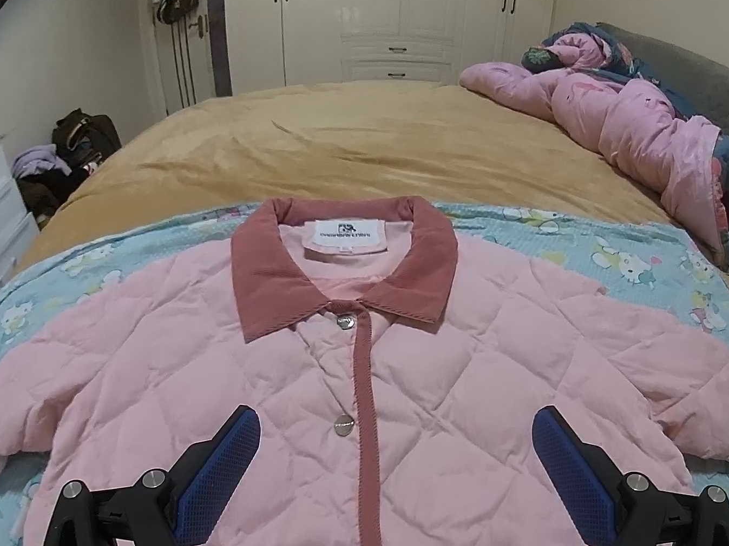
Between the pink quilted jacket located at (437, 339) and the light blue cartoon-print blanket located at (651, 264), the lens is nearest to the pink quilted jacket.
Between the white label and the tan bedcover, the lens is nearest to the white label.
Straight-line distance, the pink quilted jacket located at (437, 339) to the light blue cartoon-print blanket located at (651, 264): 400 mm.
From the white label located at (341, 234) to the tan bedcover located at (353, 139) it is 397 mm.
